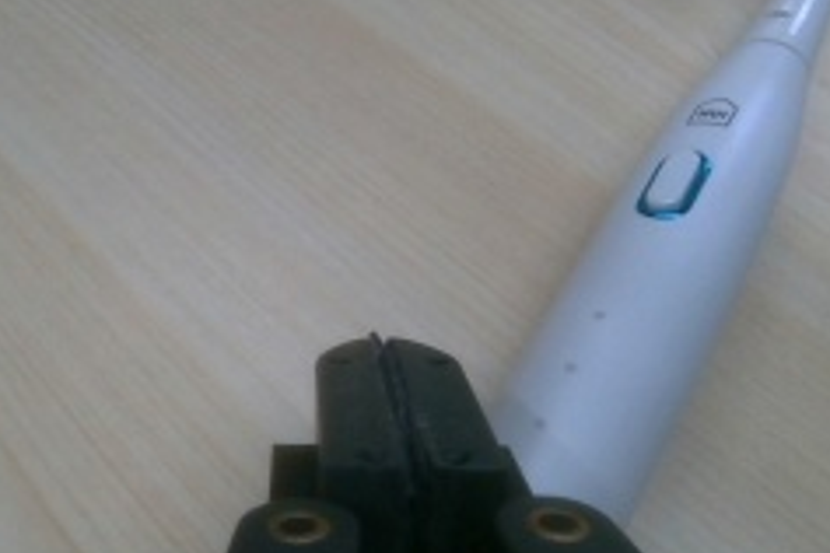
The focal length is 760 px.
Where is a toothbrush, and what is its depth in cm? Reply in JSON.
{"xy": [593, 400], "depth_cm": 9.9}
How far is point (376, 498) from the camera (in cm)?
7.7
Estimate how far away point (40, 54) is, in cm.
17.7
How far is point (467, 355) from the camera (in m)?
0.140
